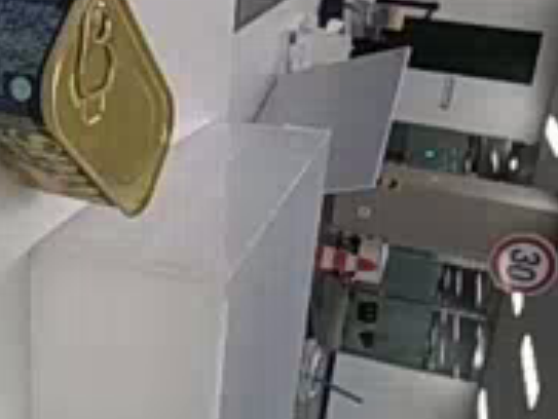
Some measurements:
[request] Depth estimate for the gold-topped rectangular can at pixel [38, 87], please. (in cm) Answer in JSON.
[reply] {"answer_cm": 18.9}
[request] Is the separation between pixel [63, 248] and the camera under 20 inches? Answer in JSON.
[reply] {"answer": true}
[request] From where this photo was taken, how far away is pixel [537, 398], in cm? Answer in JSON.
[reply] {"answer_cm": 766.3}
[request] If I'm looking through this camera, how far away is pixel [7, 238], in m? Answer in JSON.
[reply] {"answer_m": 0.273}
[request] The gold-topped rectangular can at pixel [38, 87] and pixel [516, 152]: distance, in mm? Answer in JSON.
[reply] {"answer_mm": 11387}
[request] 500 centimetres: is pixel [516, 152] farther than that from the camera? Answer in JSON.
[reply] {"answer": true}
